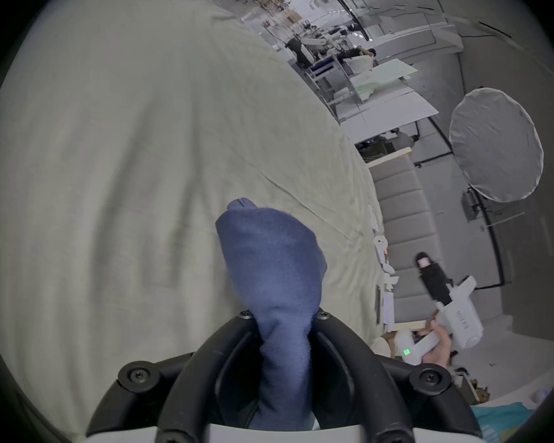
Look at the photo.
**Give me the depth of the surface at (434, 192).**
518.7 cm

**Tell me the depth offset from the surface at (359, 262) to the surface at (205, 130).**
-34.3 cm

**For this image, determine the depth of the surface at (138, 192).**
13.3 cm

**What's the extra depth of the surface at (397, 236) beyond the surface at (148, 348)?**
85.6 cm

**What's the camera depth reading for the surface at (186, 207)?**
17.0 cm

